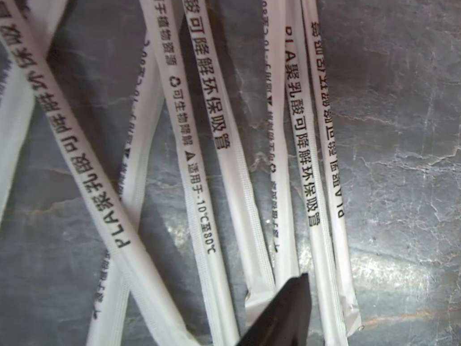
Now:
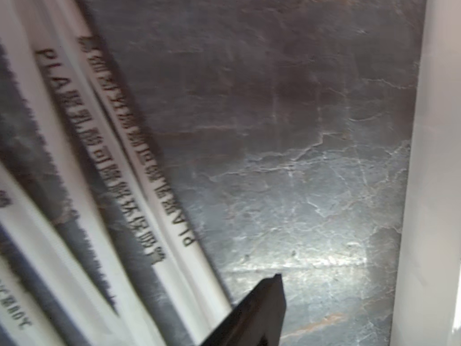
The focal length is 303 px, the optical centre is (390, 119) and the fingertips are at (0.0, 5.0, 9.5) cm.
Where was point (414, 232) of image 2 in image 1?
out of view
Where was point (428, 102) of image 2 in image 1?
out of view
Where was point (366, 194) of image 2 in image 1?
out of view
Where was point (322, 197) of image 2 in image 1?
[442, 203]
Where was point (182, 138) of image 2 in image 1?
[354, 124]
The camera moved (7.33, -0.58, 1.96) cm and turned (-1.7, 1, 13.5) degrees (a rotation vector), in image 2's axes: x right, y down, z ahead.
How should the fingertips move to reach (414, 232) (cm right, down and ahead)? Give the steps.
Same point in image 1: out of view, so can't triangulate
Estimated depth ≈ 16.3 cm
Right of the camera ≈ 1.3 cm
Down from the camera ≈ 5.7 cm
From the fingertips = (right, down, depth) - fingertips = (1.3, 5.7, 16.3) - (0.0, 5.0, 9.5) = (1.3, 0.7, 6.8) cm
Would the fingertips close on that exact spot? no
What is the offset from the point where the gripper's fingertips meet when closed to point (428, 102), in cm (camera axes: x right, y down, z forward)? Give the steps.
Same point in image 1: out of view, so can't triangulate
Estimated depth ≈ 16.1 cm
Right of the camera = (x - centre x) * depth / focal length = (428 - 390) * 16.1 / 303 = 2.0 cm
Down from the camera = (y - centre y) * depth / focal length = (102 - 119) * 16.1 / 303 = -0.9 cm
From the fingertips = (right, down, depth) - fingertips = (2.0, -0.9, 16.1) - (0.0, 5.0, 9.5) = (2.0, -5.9, 6.6) cm
Would the fingertips close on that exact spot? no
